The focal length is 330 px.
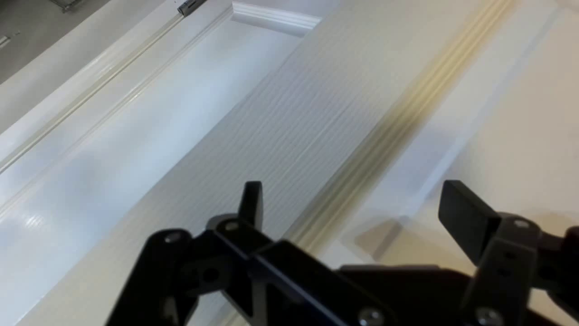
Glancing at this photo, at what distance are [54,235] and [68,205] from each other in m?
0.042

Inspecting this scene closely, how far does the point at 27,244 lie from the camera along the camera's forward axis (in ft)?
1.397

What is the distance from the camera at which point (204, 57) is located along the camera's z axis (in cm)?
55.1

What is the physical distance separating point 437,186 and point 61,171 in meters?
0.516

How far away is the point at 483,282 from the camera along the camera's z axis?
0.267 feet

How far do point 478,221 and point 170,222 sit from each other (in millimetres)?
166

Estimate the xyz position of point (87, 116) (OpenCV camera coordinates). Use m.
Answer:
(-0.343, -0.079, 0.558)

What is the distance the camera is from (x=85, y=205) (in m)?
0.432

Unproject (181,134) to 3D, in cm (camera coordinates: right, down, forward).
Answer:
(-15.0, -3.9, 45.1)

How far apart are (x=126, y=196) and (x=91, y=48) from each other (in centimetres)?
45.0

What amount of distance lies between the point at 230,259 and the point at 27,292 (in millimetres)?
406

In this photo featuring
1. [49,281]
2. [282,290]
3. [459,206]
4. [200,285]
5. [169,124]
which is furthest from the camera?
[169,124]

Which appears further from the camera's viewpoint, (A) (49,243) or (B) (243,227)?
(A) (49,243)

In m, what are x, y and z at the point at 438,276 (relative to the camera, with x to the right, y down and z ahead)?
(0.042, 0.032, 0.094)

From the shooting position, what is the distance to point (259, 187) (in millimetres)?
146

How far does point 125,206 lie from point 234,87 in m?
0.214

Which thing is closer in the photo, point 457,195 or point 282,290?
point 282,290

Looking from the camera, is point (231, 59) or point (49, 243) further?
point (231, 59)

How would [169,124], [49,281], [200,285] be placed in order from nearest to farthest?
[200,285], [49,281], [169,124]

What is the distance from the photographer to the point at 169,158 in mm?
429

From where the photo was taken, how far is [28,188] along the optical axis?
0.498 m

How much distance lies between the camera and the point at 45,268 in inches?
15.45

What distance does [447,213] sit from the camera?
0.509 ft
